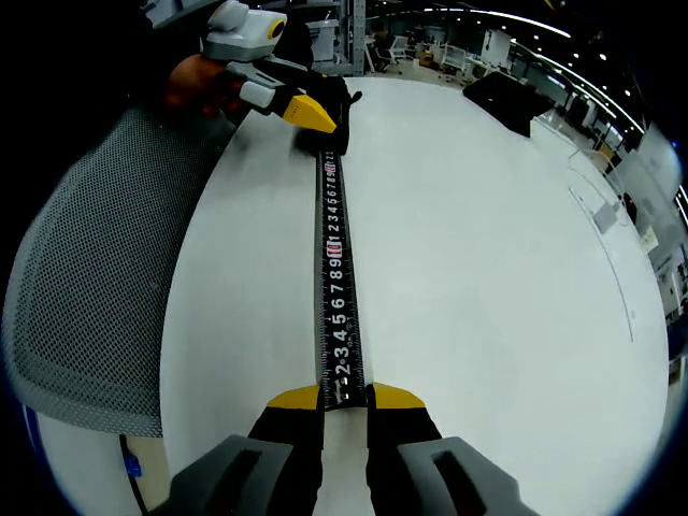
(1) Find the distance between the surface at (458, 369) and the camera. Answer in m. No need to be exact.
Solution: 0.13
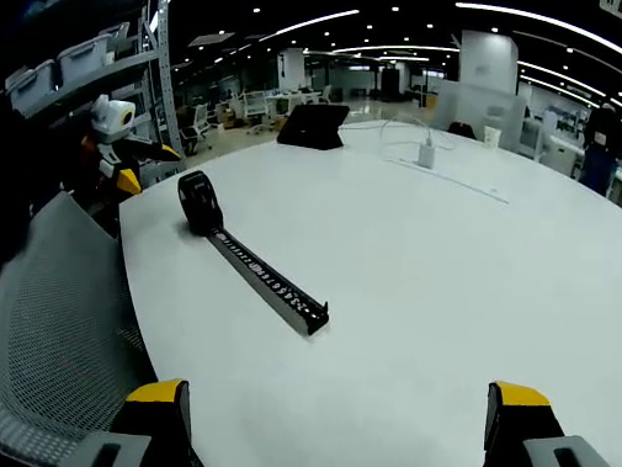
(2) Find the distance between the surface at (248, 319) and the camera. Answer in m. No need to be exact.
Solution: 0.23
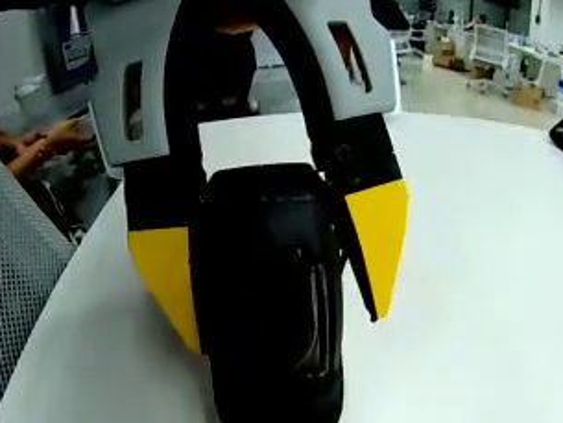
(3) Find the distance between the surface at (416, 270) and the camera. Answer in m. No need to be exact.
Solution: 0.21
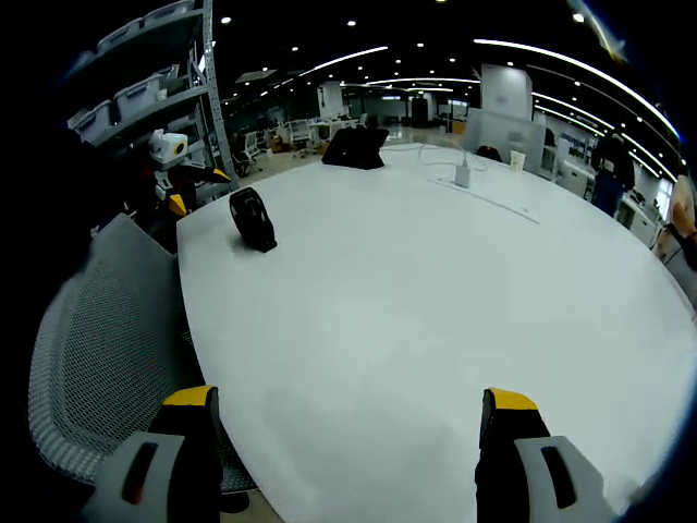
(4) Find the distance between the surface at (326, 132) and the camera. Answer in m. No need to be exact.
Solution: 3.78
